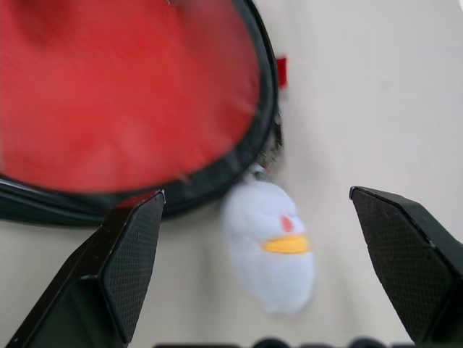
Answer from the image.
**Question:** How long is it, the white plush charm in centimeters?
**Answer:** roughly 8.2cm

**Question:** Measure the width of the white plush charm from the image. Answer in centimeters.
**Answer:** roughly 4.8cm

